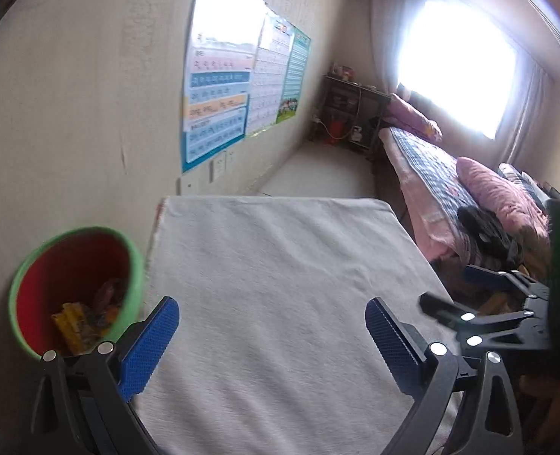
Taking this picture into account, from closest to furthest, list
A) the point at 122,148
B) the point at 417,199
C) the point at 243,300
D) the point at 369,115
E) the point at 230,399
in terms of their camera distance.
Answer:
the point at 230,399, the point at 243,300, the point at 122,148, the point at 417,199, the point at 369,115

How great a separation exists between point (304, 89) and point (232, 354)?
172.6cm

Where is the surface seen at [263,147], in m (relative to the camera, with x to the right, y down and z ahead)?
(-0.088, -0.426, 1.180)

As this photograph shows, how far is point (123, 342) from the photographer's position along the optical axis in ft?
0.21

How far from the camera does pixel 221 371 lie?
21.5 centimetres

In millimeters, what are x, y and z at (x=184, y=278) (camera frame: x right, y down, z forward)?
(-134, 70, 300)

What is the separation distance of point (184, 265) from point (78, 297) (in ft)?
0.91

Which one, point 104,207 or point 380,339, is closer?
point 380,339

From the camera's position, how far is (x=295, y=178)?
5.182 ft

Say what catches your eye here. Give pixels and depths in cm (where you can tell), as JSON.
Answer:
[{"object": "white cloth-covered table", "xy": [283, 268], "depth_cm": 35.2}, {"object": "dark shelf", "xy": [347, 110], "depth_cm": 219.0}, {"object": "bright window", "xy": [457, 69]}]

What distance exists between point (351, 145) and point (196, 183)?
205.7 centimetres

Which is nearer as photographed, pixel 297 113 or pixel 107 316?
pixel 107 316

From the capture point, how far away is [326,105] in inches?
87.30

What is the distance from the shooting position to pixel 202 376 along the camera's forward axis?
0.20m

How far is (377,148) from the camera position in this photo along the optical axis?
85.02 inches

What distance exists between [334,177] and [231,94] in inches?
47.14

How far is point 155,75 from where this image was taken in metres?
0.36

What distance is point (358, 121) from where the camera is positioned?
225.4cm
